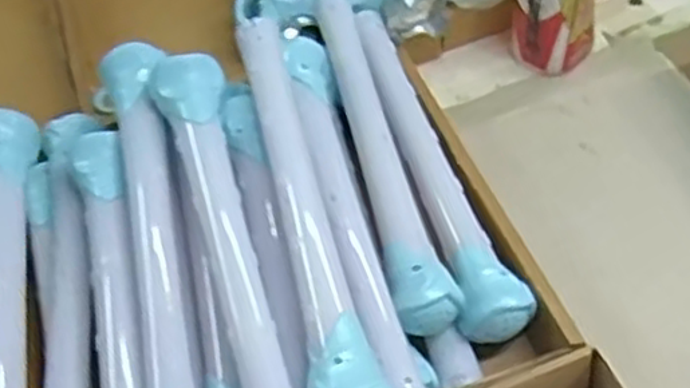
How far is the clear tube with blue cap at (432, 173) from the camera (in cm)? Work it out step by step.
Endpoints: (356, 13), (528, 325)
True span ≈ 27.8 cm
Span in pixels = √((528 - 356)² + (325 - 13)²) = 356 px
Focal length ≈ 860 px
Distance from the camera = focal length × true span / span in pixels = 860 × 27.8 / 356 = 67.2 cm
